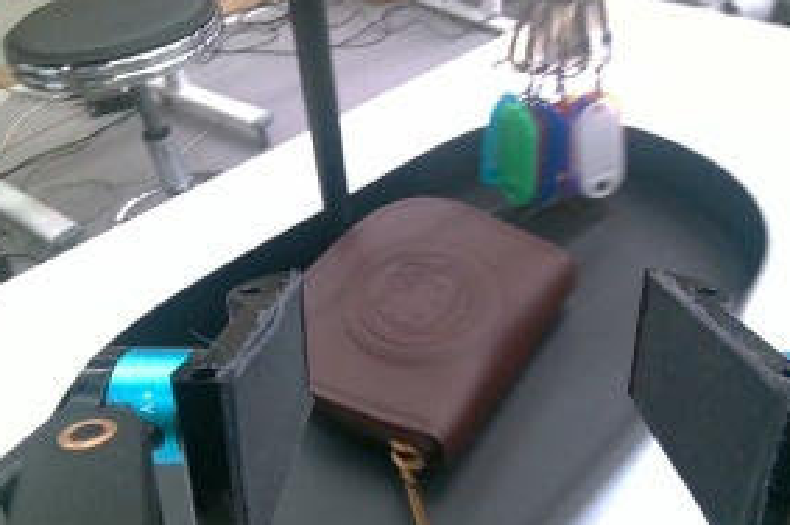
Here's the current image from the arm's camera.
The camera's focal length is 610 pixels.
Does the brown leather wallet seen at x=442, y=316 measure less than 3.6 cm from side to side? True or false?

False

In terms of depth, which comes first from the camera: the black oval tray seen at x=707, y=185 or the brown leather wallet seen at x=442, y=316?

brown leather wallet

